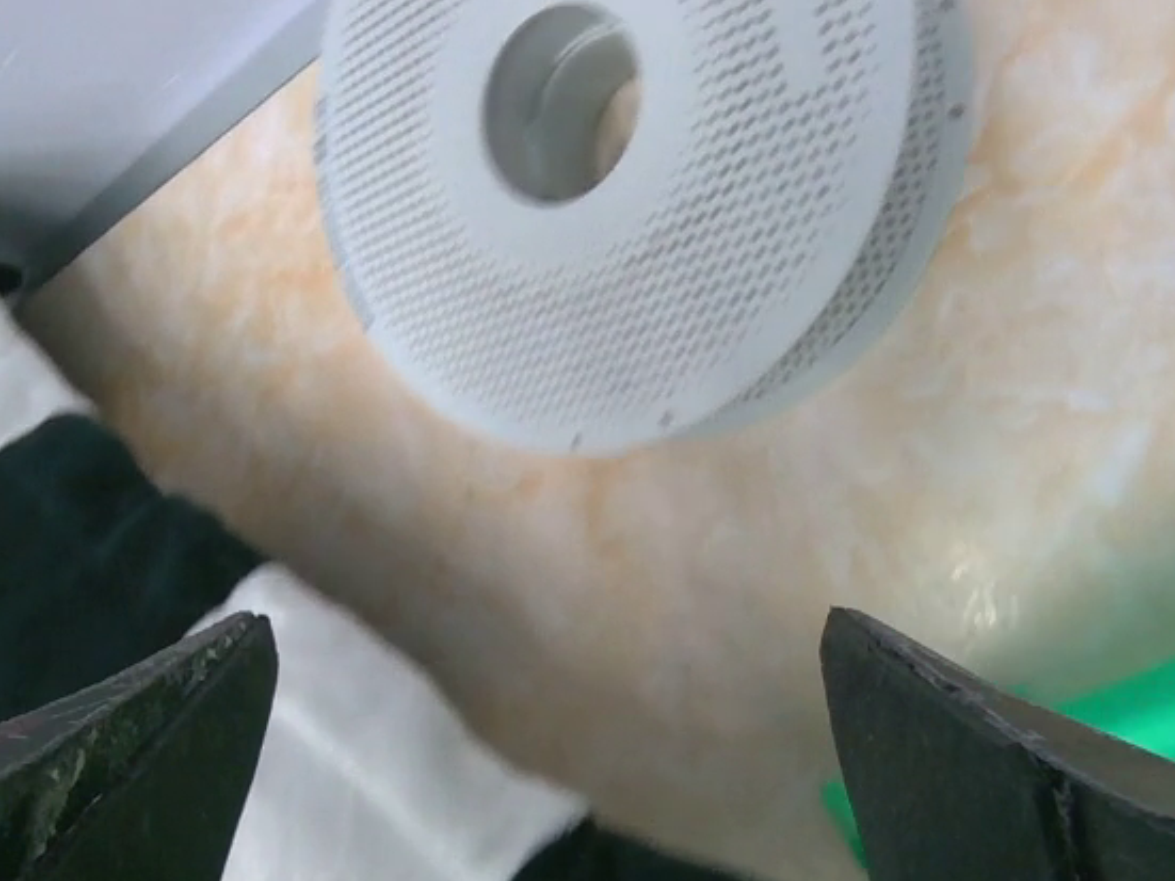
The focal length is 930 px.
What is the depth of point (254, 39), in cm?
42.7
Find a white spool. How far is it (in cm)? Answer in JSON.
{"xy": [619, 310], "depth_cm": 25.6}
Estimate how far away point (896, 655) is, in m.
0.119
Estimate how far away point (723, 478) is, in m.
0.318
